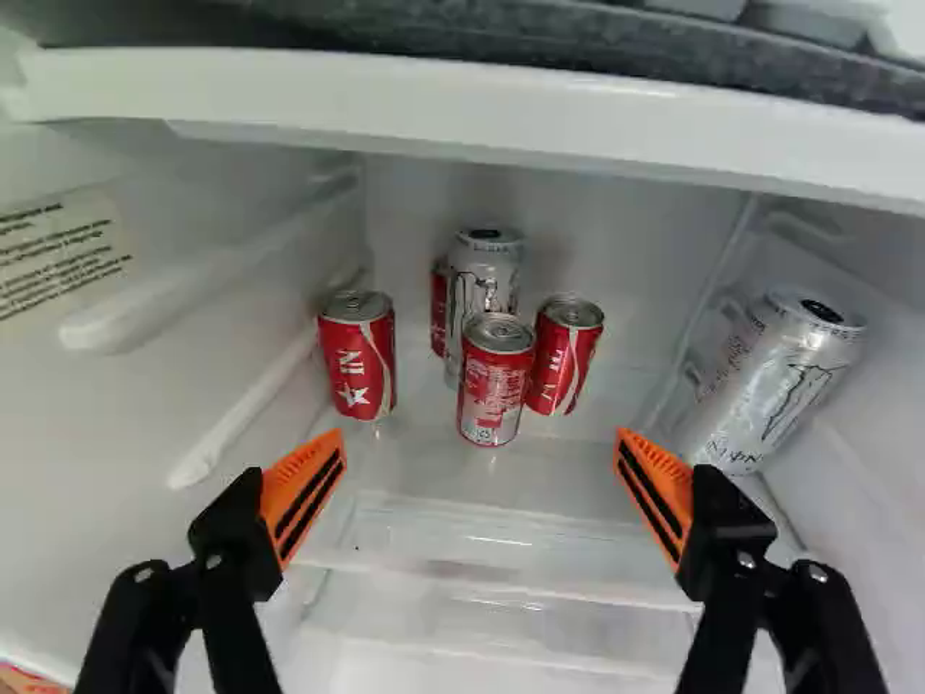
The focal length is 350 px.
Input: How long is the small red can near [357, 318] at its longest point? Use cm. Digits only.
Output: 10.9
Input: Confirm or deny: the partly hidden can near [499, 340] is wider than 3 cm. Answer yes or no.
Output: yes
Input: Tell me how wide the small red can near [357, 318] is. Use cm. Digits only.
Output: 5.3
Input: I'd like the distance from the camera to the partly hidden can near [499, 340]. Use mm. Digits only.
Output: 254
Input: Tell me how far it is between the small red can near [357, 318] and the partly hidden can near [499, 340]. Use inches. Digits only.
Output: 4.2
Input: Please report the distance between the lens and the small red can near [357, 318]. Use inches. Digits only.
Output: 10.1
